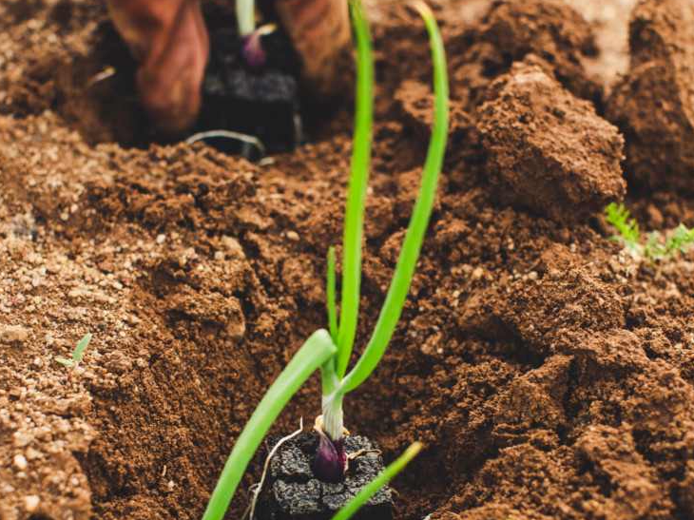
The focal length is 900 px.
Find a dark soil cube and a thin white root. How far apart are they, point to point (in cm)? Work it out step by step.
Dark soil cube: pixel (251, 96), depth ≈ 37.5 cm
Thin white root: pixel (259, 489), depth ≈ 28.3 cm
Offset in the image plane ≈ 14.1 cm
Depth offset = 37.5 - 28.3 = 9.2 cm
Distance = √(offset in the image plane² + depth offset²) = √(14.1² + 9.2²) = 16.8 cm
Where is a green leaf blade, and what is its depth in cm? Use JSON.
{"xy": [415, 218], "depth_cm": 23.8}
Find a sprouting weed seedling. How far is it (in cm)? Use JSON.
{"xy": [653, 239], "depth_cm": 32.5}
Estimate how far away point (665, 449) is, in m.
0.265
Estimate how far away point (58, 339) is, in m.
0.296
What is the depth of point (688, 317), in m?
0.309
